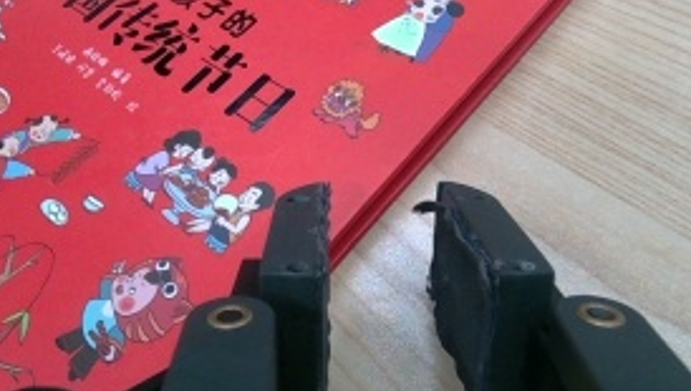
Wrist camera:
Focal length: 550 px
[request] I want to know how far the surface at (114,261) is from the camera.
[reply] 0.114 meters.
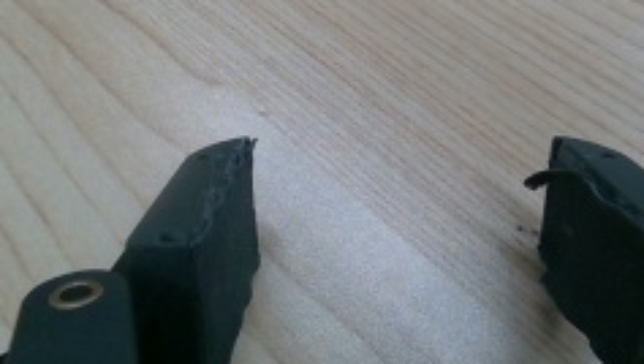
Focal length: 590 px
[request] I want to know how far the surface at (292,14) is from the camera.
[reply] 0.138 meters.
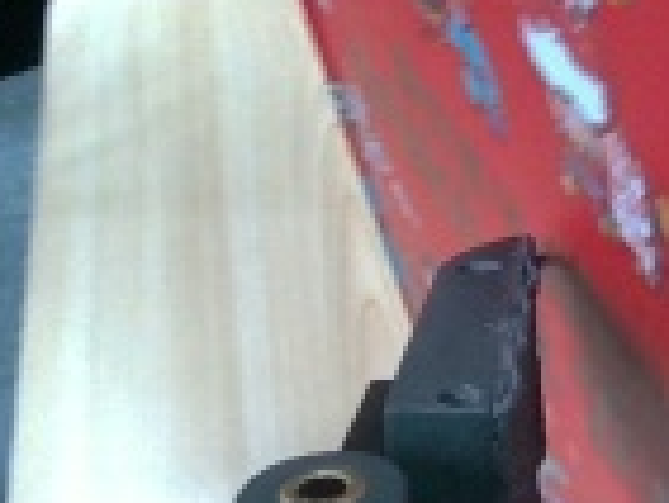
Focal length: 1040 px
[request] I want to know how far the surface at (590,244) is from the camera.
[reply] 0.095 meters.
